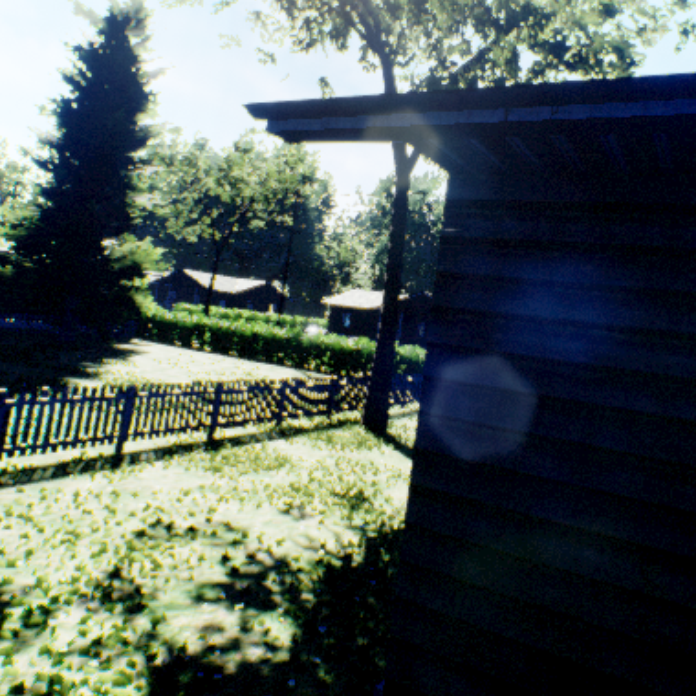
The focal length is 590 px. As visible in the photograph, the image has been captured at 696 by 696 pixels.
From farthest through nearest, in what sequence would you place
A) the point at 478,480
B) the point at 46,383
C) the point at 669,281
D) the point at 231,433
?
the point at 46,383 > the point at 231,433 > the point at 478,480 > the point at 669,281

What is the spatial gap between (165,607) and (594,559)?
545 centimetres

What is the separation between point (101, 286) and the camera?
3663cm

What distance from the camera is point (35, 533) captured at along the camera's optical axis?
9062 millimetres

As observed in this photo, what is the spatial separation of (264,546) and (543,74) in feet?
46.5

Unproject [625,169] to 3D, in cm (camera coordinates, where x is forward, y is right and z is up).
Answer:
(313, 162, 104)

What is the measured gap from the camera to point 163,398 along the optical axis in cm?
1434

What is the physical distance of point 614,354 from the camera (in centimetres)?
324

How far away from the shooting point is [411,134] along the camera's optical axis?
276cm

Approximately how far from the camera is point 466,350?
376cm

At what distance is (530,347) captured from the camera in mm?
3524

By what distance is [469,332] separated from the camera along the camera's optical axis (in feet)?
12.3

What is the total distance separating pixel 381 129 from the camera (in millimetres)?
2754

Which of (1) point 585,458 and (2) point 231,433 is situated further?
(2) point 231,433

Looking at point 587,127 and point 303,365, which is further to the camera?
point 303,365

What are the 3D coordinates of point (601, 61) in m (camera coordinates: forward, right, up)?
(15.32, 7.42, 8.38)

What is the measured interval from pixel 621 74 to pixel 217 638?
56.0ft

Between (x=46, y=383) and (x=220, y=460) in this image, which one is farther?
(x=46, y=383)

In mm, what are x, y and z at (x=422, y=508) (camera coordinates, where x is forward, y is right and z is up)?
(3920, 502, -1004)

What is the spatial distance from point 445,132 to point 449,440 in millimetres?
1996

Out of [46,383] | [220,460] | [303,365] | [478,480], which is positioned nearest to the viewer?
[478,480]

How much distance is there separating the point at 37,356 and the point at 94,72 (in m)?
17.5

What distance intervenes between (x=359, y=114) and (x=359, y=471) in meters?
11.7
